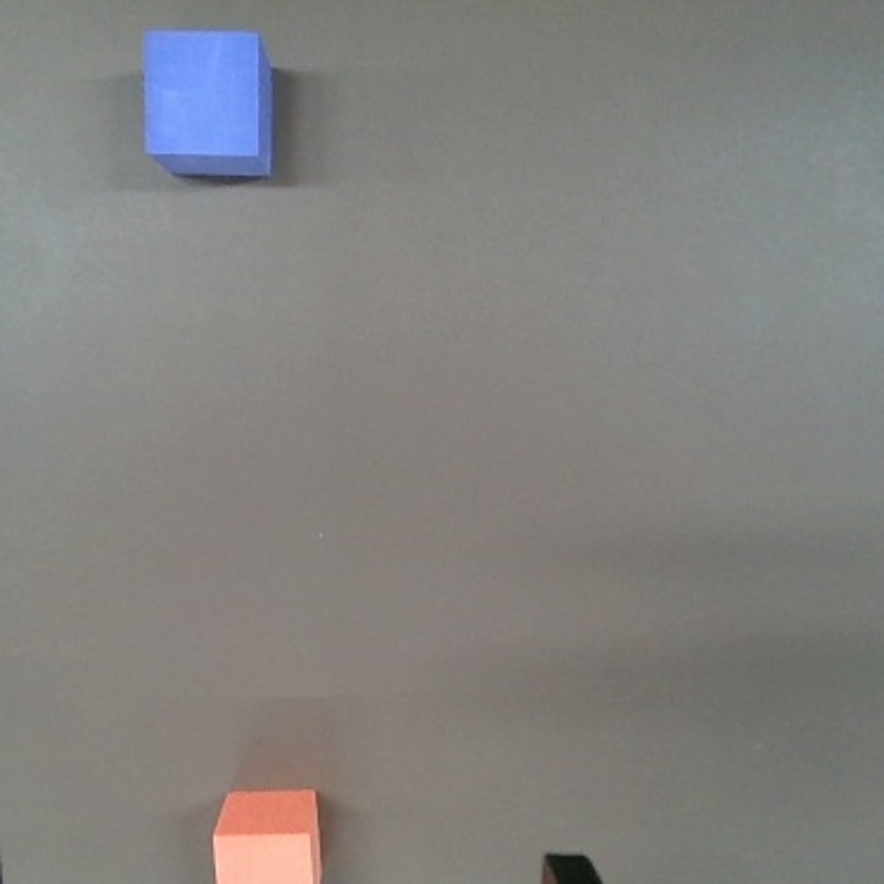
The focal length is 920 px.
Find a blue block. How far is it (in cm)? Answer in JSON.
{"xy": [205, 77], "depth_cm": 46.1}
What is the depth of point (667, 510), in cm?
56.6
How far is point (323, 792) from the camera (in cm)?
61.2
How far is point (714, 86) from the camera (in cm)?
51.5
